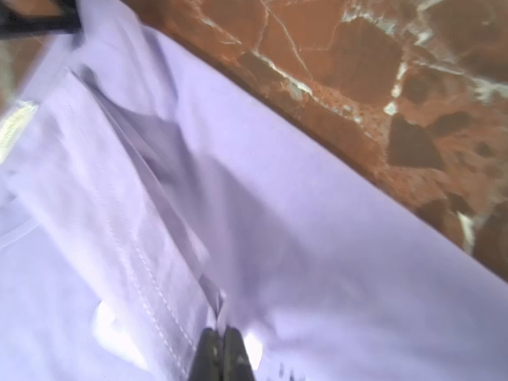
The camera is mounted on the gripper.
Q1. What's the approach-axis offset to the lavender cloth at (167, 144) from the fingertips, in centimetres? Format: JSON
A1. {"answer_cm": 10.0}

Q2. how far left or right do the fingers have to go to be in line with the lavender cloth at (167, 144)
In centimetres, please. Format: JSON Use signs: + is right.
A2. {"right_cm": -2.7}

